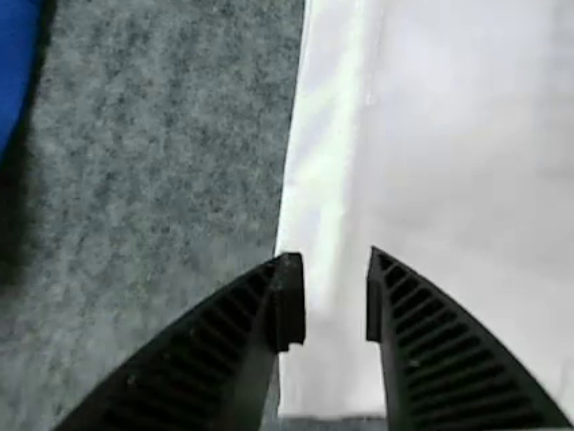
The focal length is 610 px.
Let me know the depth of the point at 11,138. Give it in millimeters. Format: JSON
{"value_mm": 163}

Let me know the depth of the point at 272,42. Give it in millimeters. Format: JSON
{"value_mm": 154}

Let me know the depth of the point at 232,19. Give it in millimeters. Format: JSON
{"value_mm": 153}

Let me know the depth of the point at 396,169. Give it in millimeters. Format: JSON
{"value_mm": 160}

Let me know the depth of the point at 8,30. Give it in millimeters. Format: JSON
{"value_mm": 150}

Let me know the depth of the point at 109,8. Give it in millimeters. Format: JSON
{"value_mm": 154}

